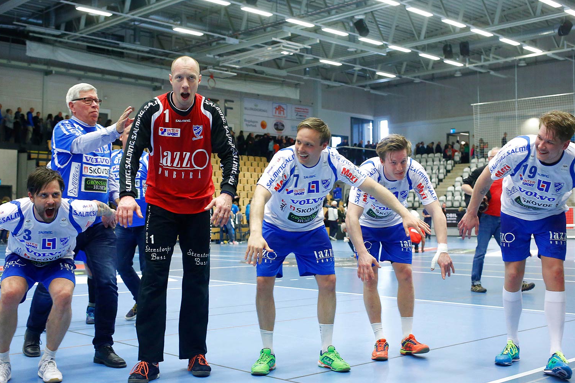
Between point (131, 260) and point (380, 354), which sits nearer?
point (380, 354)

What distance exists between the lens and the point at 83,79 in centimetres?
2758

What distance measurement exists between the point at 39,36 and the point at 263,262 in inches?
952

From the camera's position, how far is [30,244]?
3941 mm

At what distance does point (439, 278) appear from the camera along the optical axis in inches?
404

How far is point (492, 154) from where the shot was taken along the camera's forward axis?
8789 millimetres

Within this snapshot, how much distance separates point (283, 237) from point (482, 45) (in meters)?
26.4

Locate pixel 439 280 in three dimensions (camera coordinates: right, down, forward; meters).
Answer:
(2.56, 1.49, 9.95)

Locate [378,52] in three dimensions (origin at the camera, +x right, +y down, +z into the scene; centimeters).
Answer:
(417, -637, 2684)

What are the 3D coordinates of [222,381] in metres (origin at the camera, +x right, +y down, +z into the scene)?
(-0.42, 1.23, 3.83)

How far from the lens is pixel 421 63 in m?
33.3

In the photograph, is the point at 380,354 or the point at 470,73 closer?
the point at 380,354

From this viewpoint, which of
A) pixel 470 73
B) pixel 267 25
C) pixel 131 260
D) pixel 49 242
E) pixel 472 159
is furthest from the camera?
pixel 470 73

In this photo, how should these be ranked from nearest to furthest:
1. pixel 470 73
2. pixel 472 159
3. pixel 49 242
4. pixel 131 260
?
1. pixel 49 242
2. pixel 131 260
3. pixel 472 159
4. pixel 470 73

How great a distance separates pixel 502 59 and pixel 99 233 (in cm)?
2790

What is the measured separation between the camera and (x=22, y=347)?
4.80 metres

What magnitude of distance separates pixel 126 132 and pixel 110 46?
77.0 ft

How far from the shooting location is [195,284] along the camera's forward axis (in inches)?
163

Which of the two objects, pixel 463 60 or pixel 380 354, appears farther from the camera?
pixel 463 60

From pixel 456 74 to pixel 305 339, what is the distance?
105 ft

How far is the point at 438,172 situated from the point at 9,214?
29533 millimetres

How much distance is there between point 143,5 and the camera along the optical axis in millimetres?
21202

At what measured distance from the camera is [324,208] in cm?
2297
